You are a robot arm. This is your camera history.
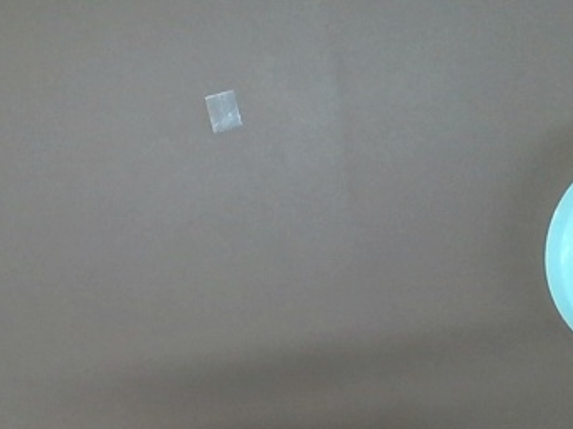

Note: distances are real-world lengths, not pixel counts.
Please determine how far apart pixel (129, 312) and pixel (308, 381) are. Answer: 160 millimetres
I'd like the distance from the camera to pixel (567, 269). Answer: It's about 522 millimetres away.
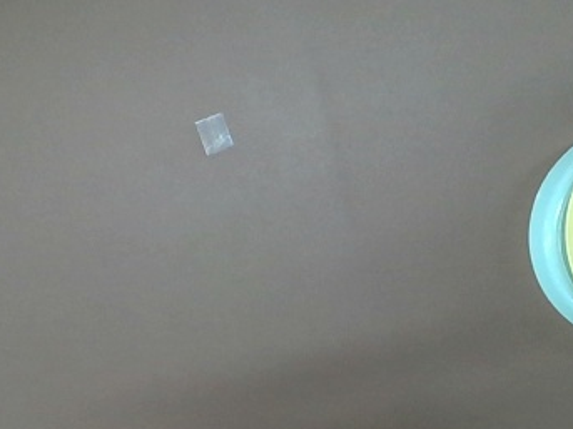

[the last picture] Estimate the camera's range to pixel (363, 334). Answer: The camera is 540 millimetres from pixel (363, 334).
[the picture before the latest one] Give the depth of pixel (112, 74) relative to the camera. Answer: Roughly 530 millimetres from the viewpoint.
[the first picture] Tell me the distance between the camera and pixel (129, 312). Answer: It's about 530 millimetres away.
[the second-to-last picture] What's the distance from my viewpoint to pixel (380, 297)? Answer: Looks like 529 millimetres.
